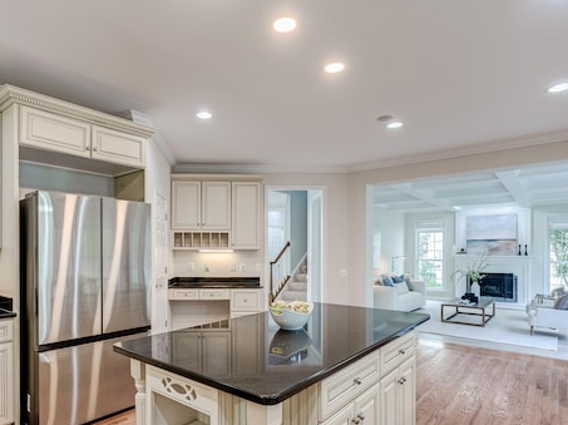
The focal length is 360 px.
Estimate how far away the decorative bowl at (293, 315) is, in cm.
206.6
